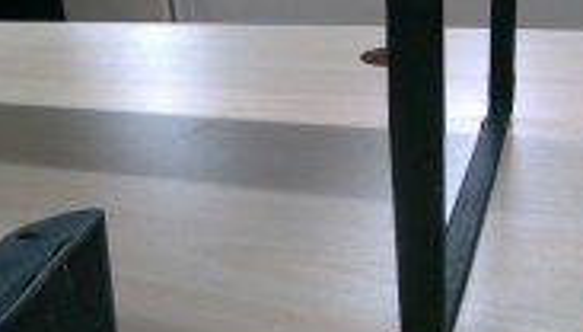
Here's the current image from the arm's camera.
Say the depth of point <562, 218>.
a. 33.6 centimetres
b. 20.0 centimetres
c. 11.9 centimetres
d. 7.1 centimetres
a.
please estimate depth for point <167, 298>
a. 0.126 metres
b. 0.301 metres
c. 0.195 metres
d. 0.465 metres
b.
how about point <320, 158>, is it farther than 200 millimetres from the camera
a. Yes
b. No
a.
